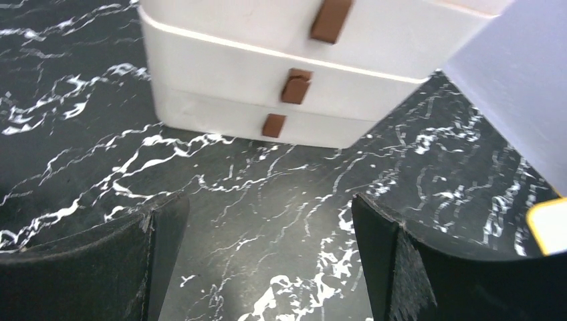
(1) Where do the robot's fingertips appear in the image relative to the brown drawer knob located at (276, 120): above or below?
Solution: below
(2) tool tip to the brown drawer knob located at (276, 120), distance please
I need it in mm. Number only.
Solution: 189
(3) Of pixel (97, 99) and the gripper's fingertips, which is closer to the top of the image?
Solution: pixel (97, 99)
